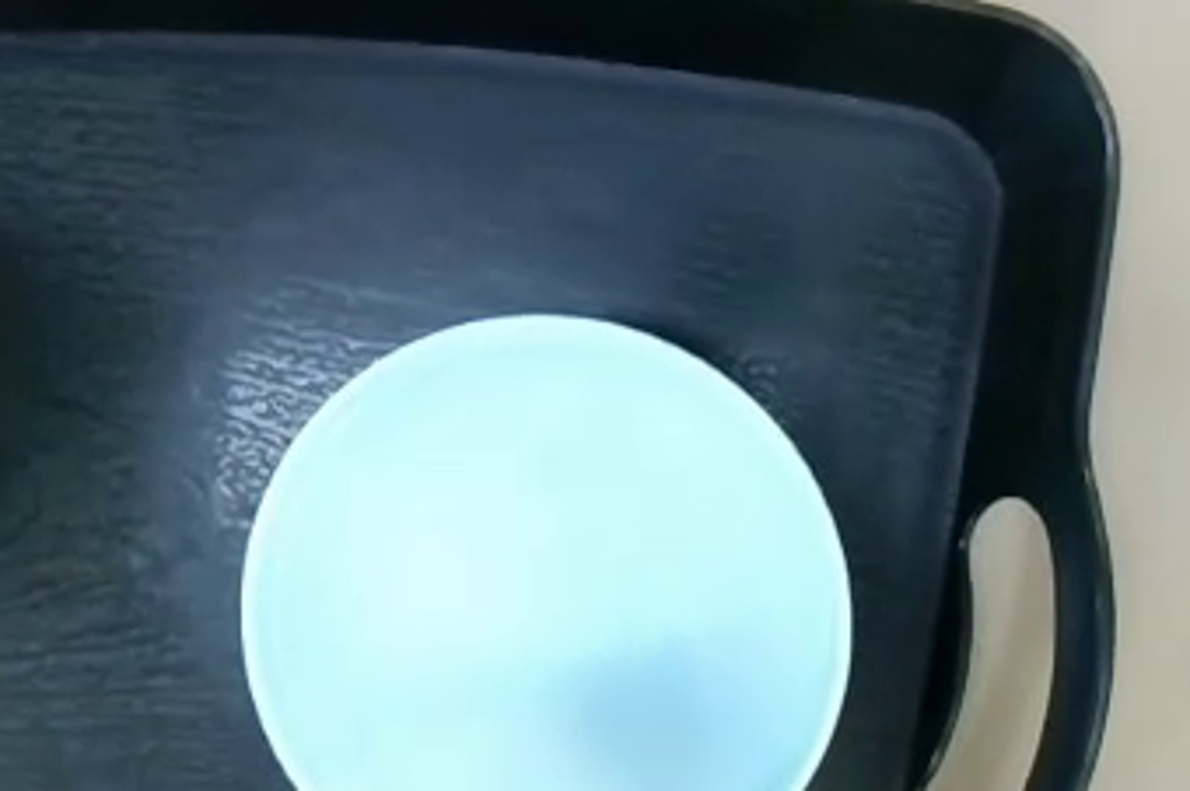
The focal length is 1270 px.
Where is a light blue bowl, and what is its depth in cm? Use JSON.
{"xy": [544, 603], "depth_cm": 23.4}
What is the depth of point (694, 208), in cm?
27.3
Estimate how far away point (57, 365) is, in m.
0.278
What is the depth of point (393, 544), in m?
0.230
